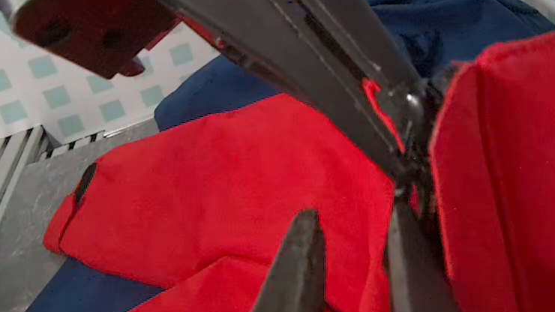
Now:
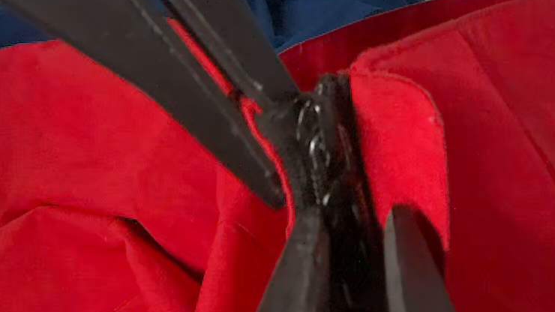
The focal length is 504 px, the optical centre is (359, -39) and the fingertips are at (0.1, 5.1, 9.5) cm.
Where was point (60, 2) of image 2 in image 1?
[216, 2]
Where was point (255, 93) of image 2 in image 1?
[374, 73]
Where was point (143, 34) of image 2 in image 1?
[276, 22]
